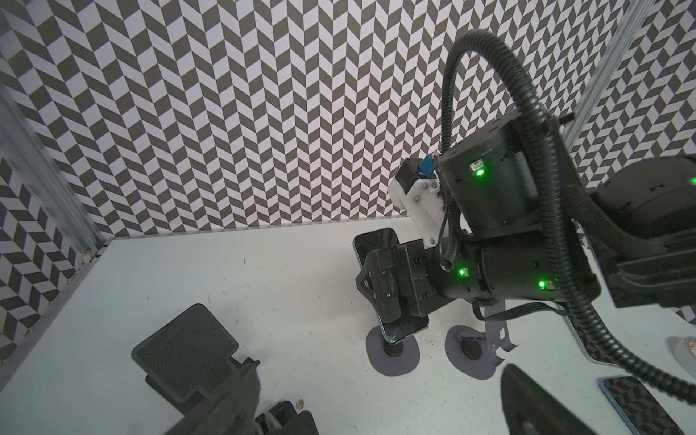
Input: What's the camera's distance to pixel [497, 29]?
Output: 51.0 centimetres
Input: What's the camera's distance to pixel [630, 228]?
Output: 13.3 centimetres
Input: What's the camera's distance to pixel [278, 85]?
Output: 45.0 centimetres
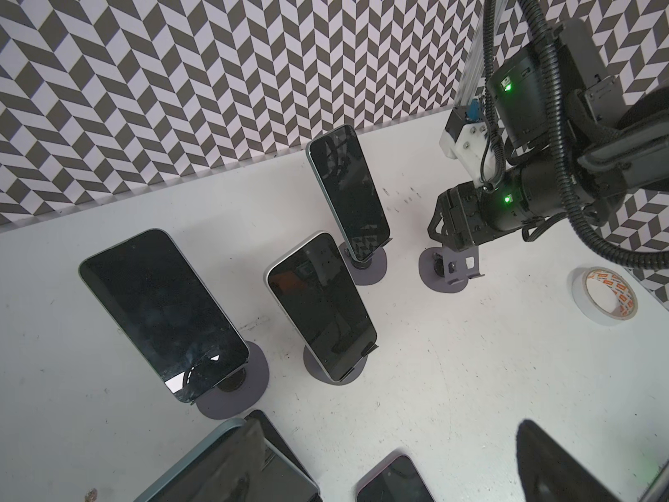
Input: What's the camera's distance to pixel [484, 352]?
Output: 35.8 centimetres
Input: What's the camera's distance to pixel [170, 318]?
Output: 29.0 centimetres
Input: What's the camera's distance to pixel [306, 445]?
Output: 31.4 centimetres
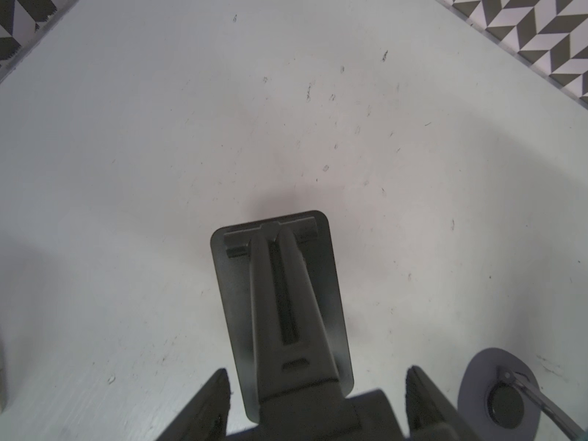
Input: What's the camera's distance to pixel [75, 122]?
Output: 21.3 centimetres
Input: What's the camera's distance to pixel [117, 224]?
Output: 19.7 centimetres
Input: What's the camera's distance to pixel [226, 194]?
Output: 21.2 centimetres
